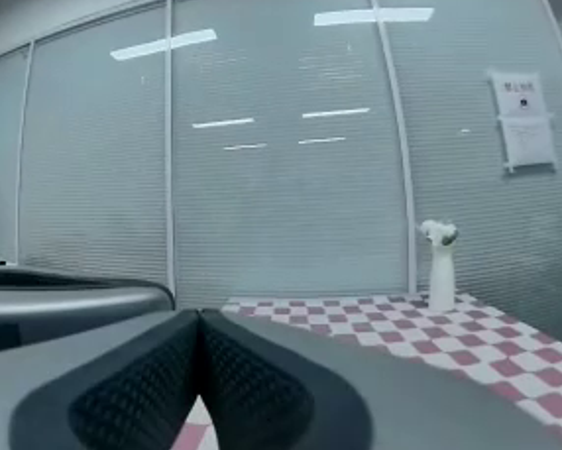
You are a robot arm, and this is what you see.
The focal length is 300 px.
Find the depth of the spot at column 315, row 42.
=> around 4.1 feet
Give the depth of the spot at column 160, row 8 relative to the camera.
=> around 4.1 feet
Let me know the depth of the spot at column 156, row 264.
=> around 4.5 feet
If I'm looking through this camera, how far away is the spot at column 435, row 24?
=> around 4.0 feet
How far back from the lens is the spot at column 372, row 160?
=> around 4.2 feet
depth of the spot at column 464, row 87
=> around 4.1 feet
